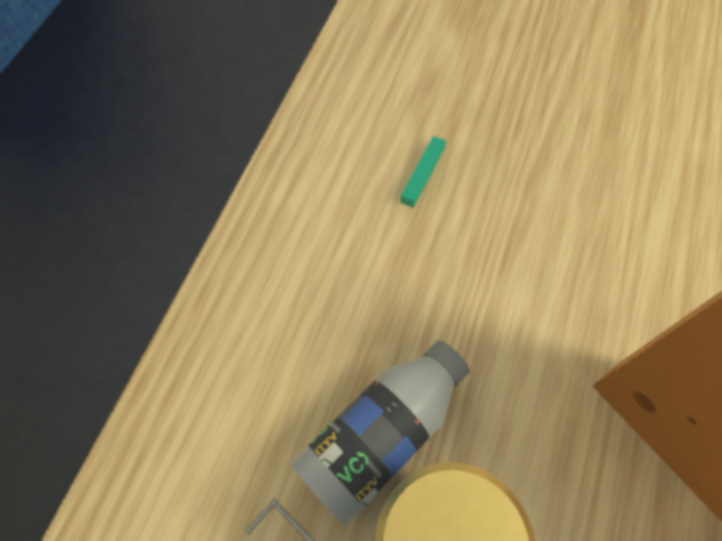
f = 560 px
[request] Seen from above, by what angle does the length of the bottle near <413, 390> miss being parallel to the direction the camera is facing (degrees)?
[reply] approx. 50°
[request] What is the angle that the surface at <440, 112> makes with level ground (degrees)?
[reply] approx. 0°
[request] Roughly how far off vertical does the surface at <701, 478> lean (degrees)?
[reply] approx. 0°
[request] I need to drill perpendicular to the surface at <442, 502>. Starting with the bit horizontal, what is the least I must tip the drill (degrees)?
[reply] approx. 90°
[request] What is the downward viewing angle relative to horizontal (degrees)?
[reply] approx. 65°
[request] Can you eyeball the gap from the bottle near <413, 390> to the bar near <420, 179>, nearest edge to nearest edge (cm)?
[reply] approx. 12cm
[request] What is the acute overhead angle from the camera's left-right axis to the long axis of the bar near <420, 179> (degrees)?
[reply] approx. 64°
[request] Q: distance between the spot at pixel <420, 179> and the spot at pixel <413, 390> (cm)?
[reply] approx. 19cm
